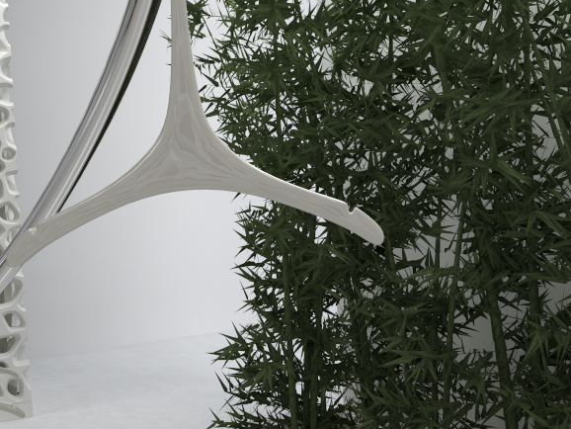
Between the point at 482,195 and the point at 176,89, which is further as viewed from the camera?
the point at 482,195

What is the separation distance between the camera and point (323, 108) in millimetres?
3440

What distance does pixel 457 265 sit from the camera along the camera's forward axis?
3.10 meters

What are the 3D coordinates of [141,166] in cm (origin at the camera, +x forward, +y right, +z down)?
(96, -16, -5)

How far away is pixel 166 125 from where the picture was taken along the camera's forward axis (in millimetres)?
956

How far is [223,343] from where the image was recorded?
8.06m

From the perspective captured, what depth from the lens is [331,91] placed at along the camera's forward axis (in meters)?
3.62

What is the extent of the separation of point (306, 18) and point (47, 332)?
19.1ft

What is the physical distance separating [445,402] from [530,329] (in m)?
0.42

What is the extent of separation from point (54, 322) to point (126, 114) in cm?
206

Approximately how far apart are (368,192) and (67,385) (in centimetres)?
394

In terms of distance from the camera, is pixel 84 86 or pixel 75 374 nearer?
pixel 75 374

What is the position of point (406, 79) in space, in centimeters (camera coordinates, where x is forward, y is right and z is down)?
(356, 49, -55)

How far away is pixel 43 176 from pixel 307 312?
500 centimetres

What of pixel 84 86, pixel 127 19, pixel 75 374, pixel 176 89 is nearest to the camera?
pixel 176 89

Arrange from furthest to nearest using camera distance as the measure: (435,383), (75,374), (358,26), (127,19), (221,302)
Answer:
1. (221,302)
2. (75,374)
3. (358,26)
4. (435,383)
5. (127,19)

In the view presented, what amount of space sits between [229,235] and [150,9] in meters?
7.25

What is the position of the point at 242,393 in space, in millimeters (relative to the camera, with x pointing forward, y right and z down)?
(3681, -179, 743)

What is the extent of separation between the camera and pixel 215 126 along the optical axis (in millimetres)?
8724

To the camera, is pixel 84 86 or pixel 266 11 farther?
pixel 84 86

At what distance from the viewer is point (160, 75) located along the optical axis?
27.8 ft

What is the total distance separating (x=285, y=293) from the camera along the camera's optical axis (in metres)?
3.53

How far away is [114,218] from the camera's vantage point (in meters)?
8.28
